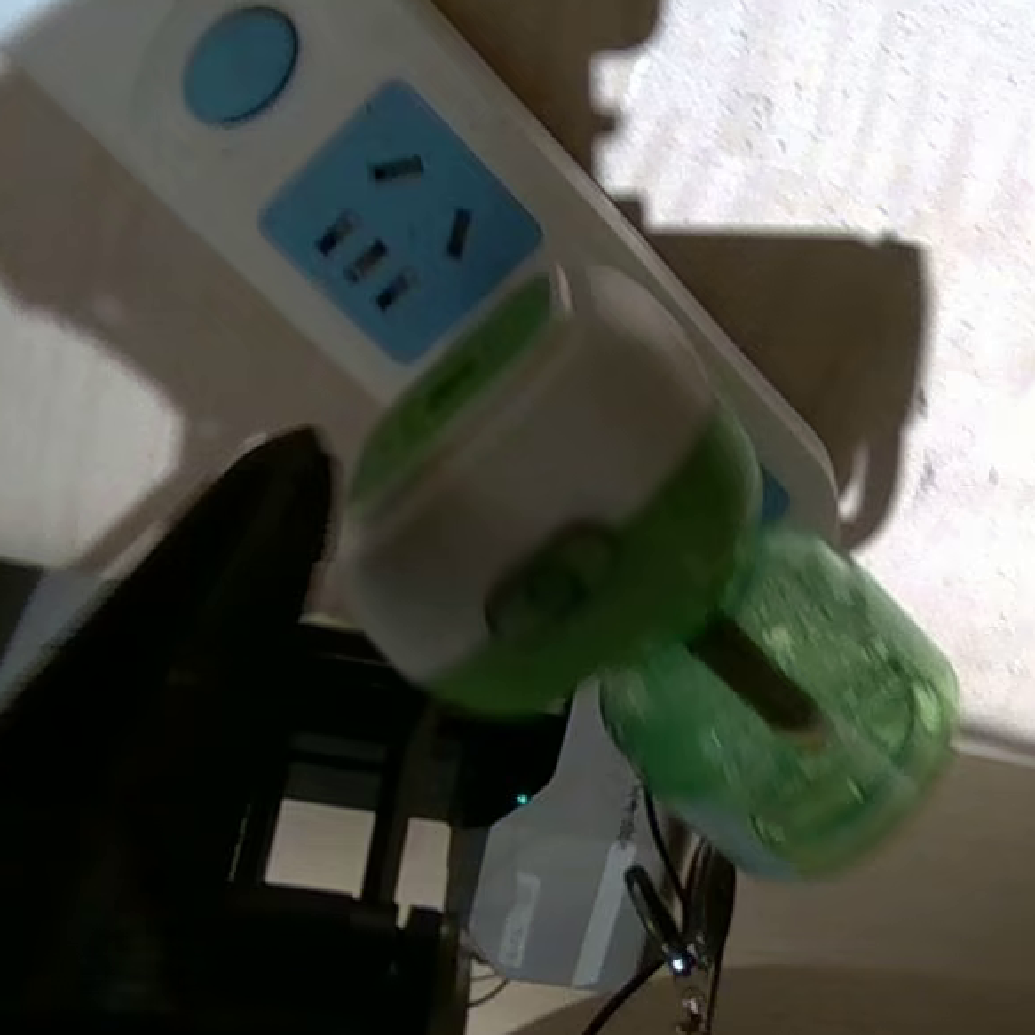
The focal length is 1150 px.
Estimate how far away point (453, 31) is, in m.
0.200
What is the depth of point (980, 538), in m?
0.259
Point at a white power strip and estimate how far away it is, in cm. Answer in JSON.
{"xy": [217, 22], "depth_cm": 19.3}
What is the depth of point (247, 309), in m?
0.227
